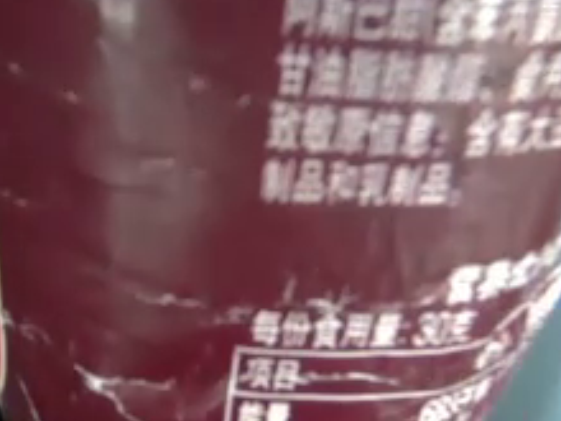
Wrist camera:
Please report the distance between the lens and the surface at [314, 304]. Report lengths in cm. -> 5.0
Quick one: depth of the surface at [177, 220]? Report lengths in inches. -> 1.9
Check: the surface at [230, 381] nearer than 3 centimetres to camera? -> No.
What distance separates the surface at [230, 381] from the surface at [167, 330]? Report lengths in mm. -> 6
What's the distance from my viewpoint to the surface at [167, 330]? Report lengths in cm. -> 5.1
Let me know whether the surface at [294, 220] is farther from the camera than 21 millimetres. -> Yes.
